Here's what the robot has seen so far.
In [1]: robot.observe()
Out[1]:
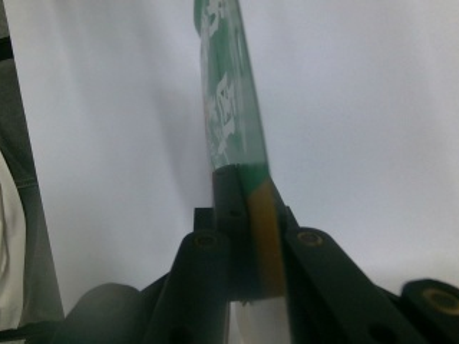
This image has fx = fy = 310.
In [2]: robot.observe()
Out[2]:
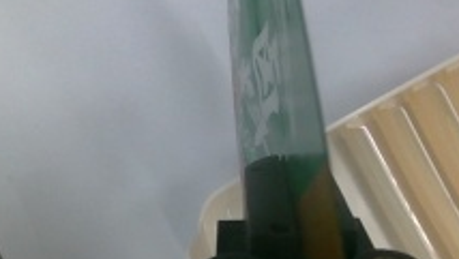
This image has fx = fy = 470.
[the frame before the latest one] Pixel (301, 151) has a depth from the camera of 11.3in.
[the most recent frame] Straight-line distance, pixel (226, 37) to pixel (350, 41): 3.5in.
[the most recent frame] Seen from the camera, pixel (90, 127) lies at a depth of 13.9in.
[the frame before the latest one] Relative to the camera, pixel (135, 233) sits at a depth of 11.6in.
